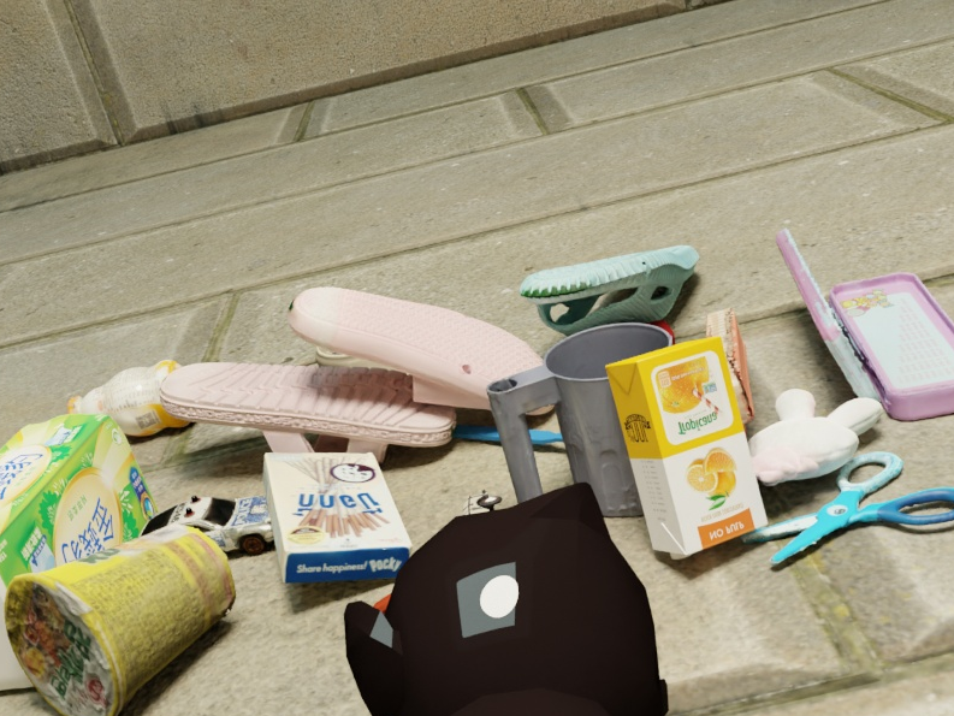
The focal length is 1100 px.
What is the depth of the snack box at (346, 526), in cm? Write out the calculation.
Edge pixels: (270, 519), (402, 520)
Real size parallel to the image plane ~ 9.1 cm
Apparent size = sqrt((402 - 270)**2 + (520 - 519)**2) = 132 px
Depth = focal length * real size / apparent size = 1100 * 9.1 / 132 = 75.8 cm
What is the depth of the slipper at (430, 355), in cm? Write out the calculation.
Edge pixels: (297, 294), (526, 370)
Real size parallel to the image plane ~ 18.7 cm
Apparent size = sqrt((526 - 297)**2 + (370 - 294)**2) = 241 px
Depth = focal length * real size / apparent size = 1100 * 18.7 / 241 = 85.4 cm
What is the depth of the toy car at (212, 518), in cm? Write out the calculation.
Edge pixels: (145, 525), (272, 525)
Real size parallel to the image plane ~ 9.0 cm
Apparent size = 272 - 145 = 127 px
Depth = focal length * real size / apparent size = 1100 * 9.0 / 127 = 78.0 cm
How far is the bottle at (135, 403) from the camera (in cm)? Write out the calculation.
Edge pixels: (68, 403), (188, 424)
Real size parallel to the image plane ~ 11.0 cm
Apparent size = sqrt((188 - 68)**2 + (424 - 403)**2) = 122 px
Depth = focal length * real size / apparent size = 1100 * 11.0 / 122 = 99.2 cm
